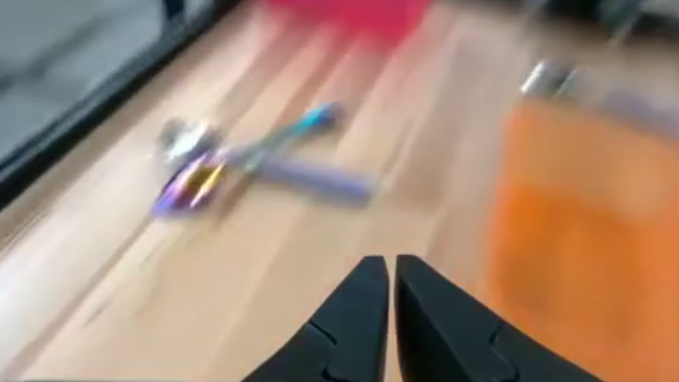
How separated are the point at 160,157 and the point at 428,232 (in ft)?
0.685

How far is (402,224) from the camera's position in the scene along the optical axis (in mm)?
370

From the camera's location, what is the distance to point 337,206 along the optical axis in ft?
1.241

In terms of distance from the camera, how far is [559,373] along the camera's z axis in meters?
0.060

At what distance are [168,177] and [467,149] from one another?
0.237 metres

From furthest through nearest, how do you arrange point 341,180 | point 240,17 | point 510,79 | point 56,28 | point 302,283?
point 56,28 > point 240,17 > point 510,79 > point 341,180 > point 302,283

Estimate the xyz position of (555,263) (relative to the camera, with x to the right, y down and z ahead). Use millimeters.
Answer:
(145, 49, 351)

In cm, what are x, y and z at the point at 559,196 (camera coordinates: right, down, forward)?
(16.6, 0.4, 39.7)

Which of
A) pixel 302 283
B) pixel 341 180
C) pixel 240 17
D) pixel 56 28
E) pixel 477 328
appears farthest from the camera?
pixel 56 28

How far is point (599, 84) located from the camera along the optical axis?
0.527 metres

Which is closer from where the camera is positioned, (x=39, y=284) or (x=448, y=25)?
(x=39, y=284)

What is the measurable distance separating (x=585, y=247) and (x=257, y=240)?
226 millimetres

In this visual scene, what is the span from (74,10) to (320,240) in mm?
2454

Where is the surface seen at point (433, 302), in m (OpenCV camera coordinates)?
(0.015, 0.017, 0.082)

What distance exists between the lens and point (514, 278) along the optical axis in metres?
0.340

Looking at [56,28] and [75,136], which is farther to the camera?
[56,28]

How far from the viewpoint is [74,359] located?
0.283 metres

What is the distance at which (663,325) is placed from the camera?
320 mm

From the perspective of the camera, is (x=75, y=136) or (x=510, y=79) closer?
(x=75, y=136)

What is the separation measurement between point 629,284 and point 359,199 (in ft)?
0.618

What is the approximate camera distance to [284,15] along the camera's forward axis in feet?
1.937

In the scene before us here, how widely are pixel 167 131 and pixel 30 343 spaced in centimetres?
19.5

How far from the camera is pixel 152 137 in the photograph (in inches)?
16.56
